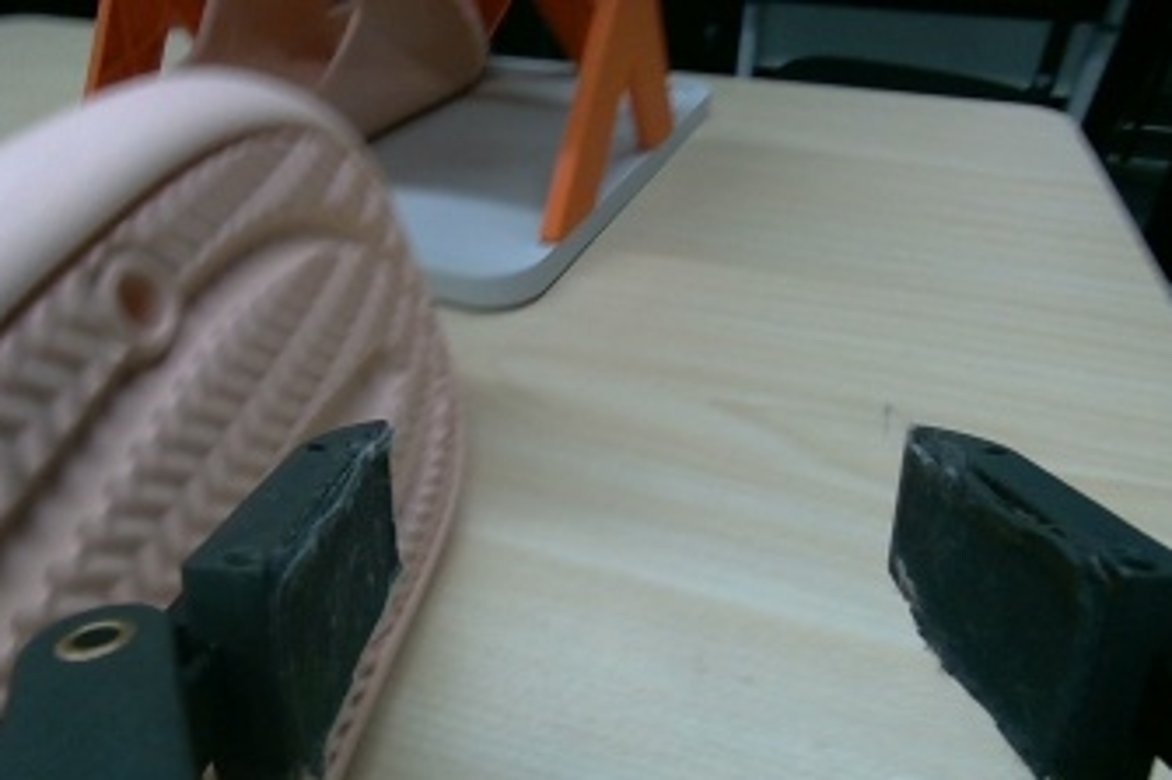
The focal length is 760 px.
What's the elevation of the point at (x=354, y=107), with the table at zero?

1 inch.

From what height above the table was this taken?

5 inches.

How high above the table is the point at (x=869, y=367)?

0 inches.

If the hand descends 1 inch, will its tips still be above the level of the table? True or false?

True.

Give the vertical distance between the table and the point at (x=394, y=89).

1 inch.

